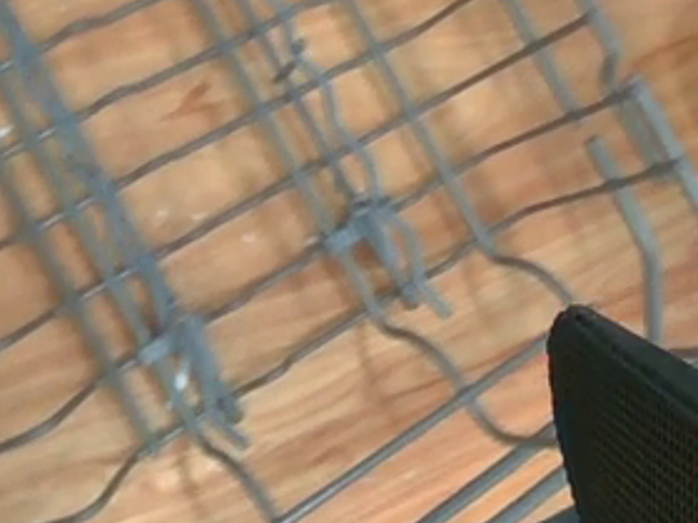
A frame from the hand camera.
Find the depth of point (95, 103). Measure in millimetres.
approx. 380 millimetres
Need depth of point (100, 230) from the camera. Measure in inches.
approx. 15.2 inches
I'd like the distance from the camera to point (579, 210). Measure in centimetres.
approx. 47.8 centimetres
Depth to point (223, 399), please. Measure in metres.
approx. 0.388 metres
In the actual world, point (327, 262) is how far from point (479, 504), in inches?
approx. 4.4 inches
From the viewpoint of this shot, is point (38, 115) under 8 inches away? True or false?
false
